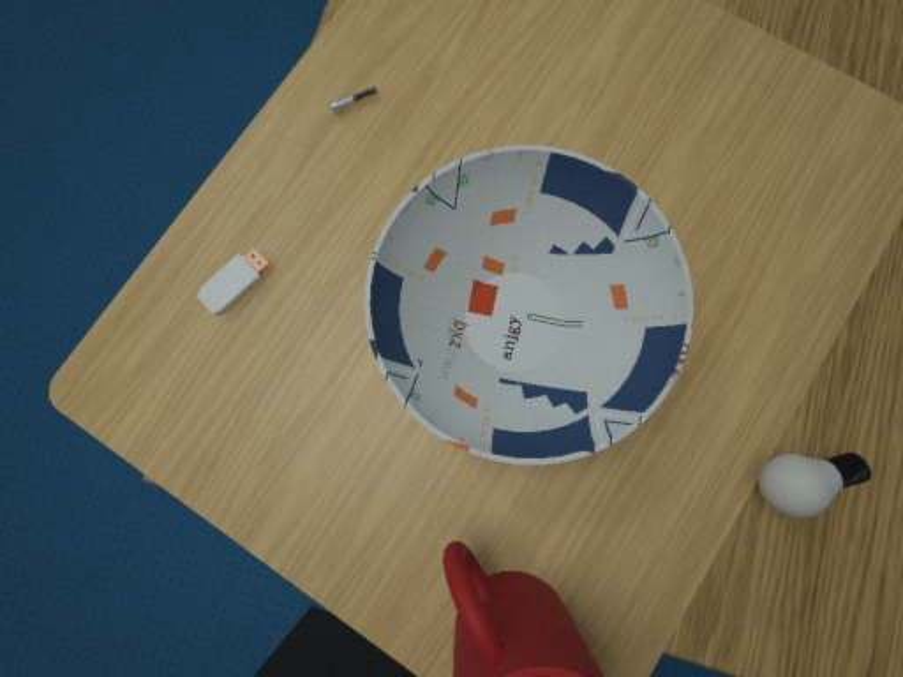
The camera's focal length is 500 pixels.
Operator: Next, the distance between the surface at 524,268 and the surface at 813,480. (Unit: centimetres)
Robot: 19 cm
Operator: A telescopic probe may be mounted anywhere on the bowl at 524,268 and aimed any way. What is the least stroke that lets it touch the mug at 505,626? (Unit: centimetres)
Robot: 4 cm
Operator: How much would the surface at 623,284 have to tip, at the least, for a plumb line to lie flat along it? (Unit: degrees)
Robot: 39°
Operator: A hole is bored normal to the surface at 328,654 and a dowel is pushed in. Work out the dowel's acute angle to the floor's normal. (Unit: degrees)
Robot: 90°
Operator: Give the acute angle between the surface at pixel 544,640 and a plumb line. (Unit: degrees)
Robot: 0°
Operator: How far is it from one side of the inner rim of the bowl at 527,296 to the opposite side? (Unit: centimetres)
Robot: 16 cm
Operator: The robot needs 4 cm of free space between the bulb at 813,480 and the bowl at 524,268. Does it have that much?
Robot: yep
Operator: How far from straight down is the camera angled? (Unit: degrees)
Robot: 9°
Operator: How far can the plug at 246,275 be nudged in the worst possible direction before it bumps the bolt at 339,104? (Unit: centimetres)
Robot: 10 cm
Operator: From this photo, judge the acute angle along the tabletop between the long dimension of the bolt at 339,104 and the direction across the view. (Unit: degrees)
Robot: 25°
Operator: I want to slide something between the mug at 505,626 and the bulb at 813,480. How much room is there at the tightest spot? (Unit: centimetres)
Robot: 12 cm
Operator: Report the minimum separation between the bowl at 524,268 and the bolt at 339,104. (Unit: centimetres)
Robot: 11 cm
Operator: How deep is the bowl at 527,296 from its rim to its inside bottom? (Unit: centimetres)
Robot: 6 cm
